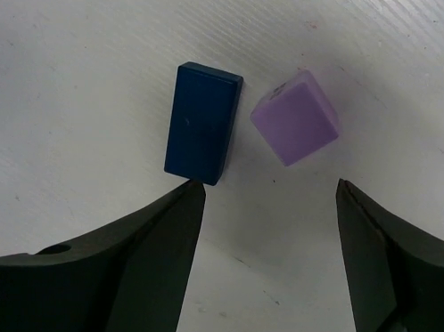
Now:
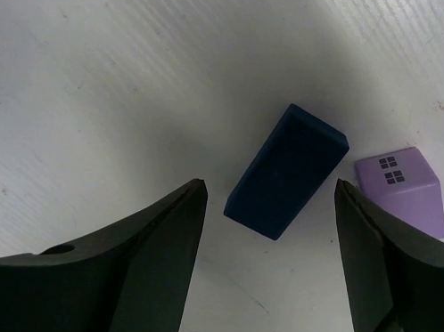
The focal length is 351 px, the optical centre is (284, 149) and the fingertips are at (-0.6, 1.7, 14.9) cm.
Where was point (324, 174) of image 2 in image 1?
[232, 113]
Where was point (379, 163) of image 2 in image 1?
[273, 92]
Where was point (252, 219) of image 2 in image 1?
[188, 169]
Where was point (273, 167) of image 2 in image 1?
[185, 118]
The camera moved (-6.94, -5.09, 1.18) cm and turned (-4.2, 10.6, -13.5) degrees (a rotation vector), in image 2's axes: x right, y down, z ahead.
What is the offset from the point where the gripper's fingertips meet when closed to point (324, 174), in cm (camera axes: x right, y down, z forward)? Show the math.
Match in image 1: (232, 113)
Lens distortion: small
With the camera's turn undone = (232, 113) rotated by (4.2, -10.6, 13.5) degrees = (176, 65)
Disparity in x = 176 - 324 = -148 px
Pixels from centre = 176 - 284 = -108 px
Depth = (focal length × move right - pixels from centre × move ahead) / disparity = (351 × (-6.94) - (-108) × 1.18) / (-148) = (-2435.94 - (-127.44)) / (-148) = -2308.5 / (-148) = 15.6 cm
Right of the camera = (x - centre x) × depth / focal length = (324 - 284) × 15.6 / 351 = 1.8 cm
Down from the camera = (y - centre y) × depth / focal length = (174 - 149) × 15.6 / 351 = 1.1 cm
From the fingertips = (right, down, depth) - fingertips = (1.8, 1.1, 15.6) - (-0.6, 1.7, 14.9) = (2.4, -0.6, 0.7) cm
Would the fingertips close on that exact spot? maybe
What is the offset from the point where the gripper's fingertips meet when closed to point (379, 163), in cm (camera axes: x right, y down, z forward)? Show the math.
Match in image 1: (273, 92)
Lens distortion: small
With the camera's turn undone = (273, 92) rotated by (4.2, -10.6, 13.5) degrees = (224, 55)
Disparity in x = 224 - 379 = -155 px
Pixels from centre = 224 - 284 = -60 px
Depth = (focal length × move right - pixels from centre × move ahead) / disparity = (351 × (-6.94) - (-60) × 1.18) / (-155) = (-2435.94 - (-70.8)) / (-155) = -2365.14 / (-155) = 15.3 cm
Right of the camera = (x - centre x) × depth / focal length = (379 - 284) × 15.3 / 351 = 4.1 cm
Down from the camera = (y - centre y) × depth / focal length = (163 - 149) × 15.3 / 351 = 0.6 cm
From the fingertips = (right, down, depth) - fingertips = (4.1, 0.6, 15.3) - (-0.6, 1.7, 14.9) = (4.7, -1.1, 0.4) cm
Would the fingertips close on that exact spot? maybe
